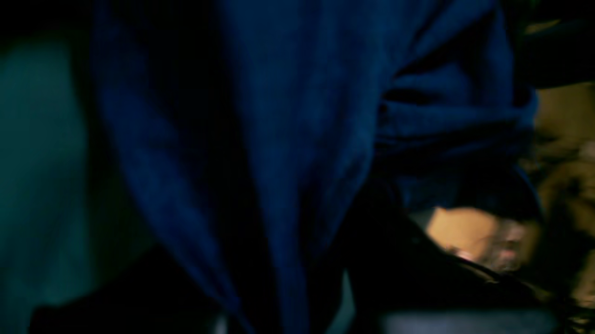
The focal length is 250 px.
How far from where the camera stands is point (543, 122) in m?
1.63

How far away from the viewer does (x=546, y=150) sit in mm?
1645

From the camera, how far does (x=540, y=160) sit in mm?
1610

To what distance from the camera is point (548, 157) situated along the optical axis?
164.2 centimetres
